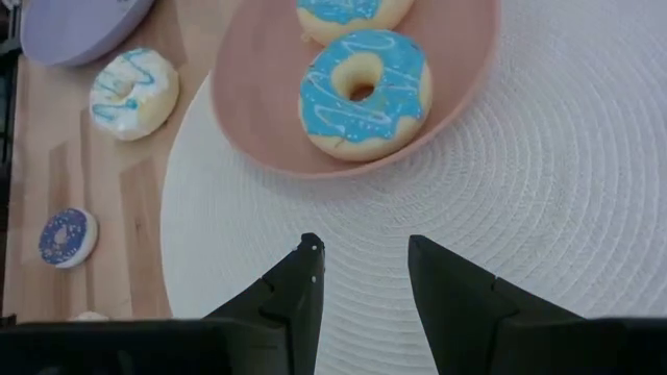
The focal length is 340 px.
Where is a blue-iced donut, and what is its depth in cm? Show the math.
Position in the image: (357, 130)
Endpoints: (300, 95), (431, 95)
Size in the image = 431 − 300 = 131 px
True size ≈ 7.6 cm
Distance = focal length × true size ÷ size in the image = 340 × 7.6 ÷ 131 = 19.7 cm
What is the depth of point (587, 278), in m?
0.158
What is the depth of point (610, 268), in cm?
15.7
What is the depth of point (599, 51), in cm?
18.8
